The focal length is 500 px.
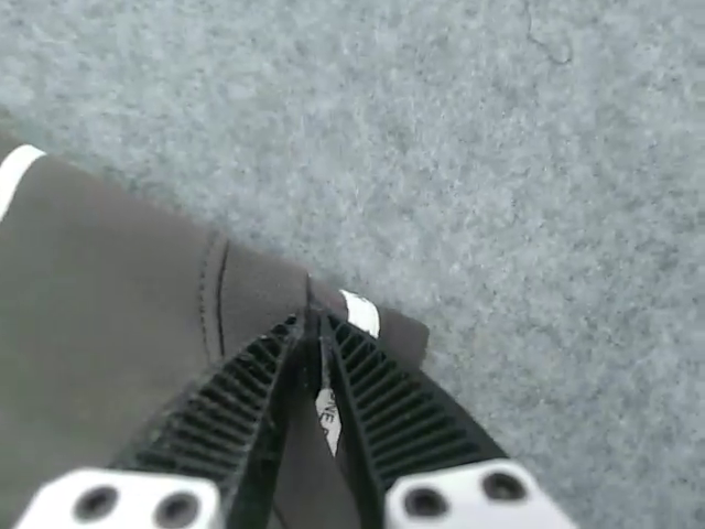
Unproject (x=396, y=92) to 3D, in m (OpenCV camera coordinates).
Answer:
(0.014, -0.047, 0.139)

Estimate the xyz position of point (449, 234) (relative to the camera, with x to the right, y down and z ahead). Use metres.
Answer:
(0.029, -0.007, 0.141)

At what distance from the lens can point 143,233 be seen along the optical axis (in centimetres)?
12.3

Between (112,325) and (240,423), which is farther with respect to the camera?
(112,325)

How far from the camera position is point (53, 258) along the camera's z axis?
0.122 meters

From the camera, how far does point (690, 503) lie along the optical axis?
148 mm

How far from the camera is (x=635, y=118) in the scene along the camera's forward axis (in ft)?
0.481

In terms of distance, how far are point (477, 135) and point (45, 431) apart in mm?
138

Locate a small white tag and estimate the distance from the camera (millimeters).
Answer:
[358, 311], 131 millimeters

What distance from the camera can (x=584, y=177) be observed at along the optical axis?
0.475 ft

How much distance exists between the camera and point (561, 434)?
0.471 ft

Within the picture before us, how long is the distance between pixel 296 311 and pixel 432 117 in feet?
0.216

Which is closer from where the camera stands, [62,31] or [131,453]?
[131,453]

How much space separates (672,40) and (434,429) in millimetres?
138

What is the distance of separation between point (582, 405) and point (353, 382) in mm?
78

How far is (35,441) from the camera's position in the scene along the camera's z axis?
0.125 metres

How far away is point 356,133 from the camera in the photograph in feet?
0.454

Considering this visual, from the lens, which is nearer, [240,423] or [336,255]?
[240,423]
